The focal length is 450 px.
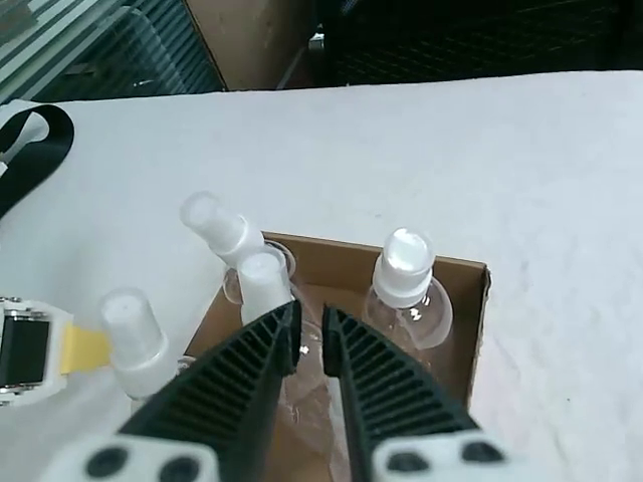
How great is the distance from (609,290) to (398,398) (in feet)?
0.867

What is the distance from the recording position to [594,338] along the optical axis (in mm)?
279

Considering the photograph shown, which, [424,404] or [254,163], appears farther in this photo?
[254,163]

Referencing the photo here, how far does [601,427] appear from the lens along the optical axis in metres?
0.251

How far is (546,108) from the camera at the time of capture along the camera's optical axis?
1.374ft

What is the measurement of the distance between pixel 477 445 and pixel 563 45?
74.0cm

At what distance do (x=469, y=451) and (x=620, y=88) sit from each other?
45.0 cm

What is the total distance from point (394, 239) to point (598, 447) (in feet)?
0.594

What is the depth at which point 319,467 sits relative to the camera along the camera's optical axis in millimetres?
260

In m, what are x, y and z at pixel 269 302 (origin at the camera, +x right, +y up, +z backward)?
(-0.024, -0.025, -0.182)

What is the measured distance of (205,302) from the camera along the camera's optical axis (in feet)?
1.130

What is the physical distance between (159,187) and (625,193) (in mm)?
403

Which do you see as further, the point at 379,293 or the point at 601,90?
the point at 601,90

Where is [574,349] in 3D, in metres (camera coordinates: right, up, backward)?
(0.149, -0.066, -0.278)

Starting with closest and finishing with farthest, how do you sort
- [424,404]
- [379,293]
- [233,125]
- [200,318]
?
[424,404], [379,293], [200,318], [233,125]

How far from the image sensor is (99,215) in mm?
432

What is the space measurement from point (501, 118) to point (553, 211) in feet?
0.391

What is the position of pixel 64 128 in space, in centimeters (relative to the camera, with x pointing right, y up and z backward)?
(-32.4, 13.8, -55.4)

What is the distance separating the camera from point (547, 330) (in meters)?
0.289

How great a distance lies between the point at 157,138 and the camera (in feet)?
1.655

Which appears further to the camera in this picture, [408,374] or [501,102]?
[501,102]

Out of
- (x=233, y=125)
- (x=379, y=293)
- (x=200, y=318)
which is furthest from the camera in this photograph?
(x=233, y=125)

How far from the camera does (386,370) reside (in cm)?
10.4
